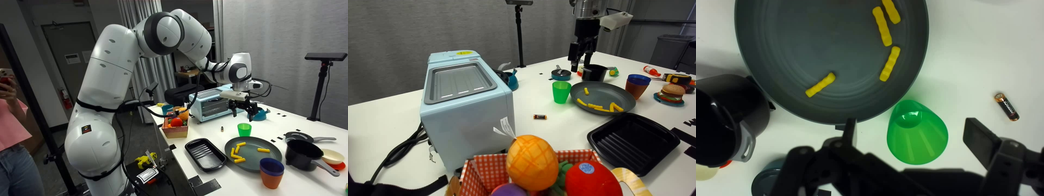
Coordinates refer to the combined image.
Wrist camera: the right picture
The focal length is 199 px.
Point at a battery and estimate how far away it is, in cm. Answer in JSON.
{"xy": [1007, 106], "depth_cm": 30.3}
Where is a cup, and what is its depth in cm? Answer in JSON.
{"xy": [917, 136], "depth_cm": 29.9}
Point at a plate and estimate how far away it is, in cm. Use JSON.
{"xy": [848, 40], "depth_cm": 28.4}
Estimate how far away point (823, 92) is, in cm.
30.7
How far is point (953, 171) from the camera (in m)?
0.10
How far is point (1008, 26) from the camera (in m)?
0.28
